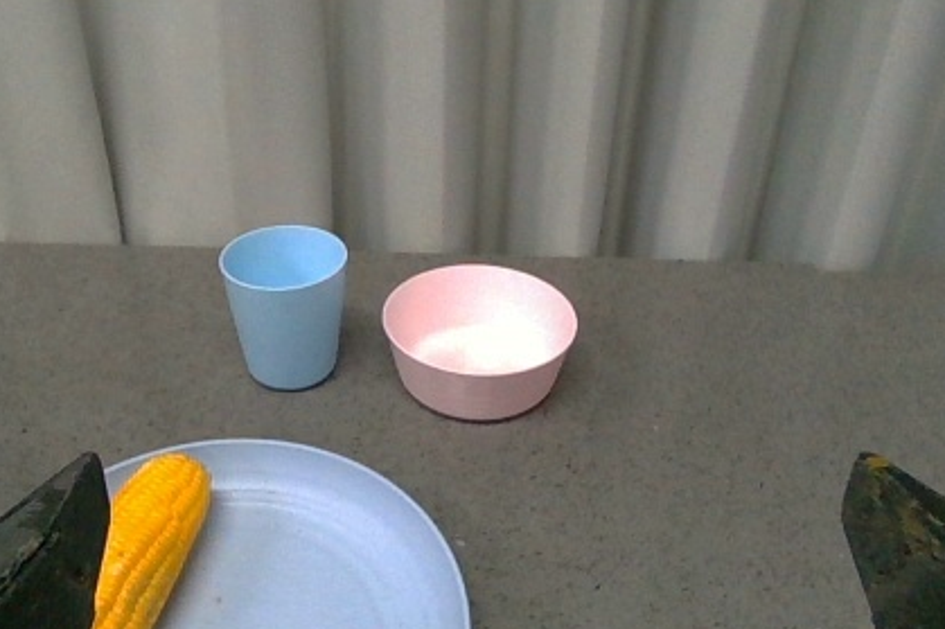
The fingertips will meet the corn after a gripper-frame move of 114mm left, 235mm down and 234mm forward.
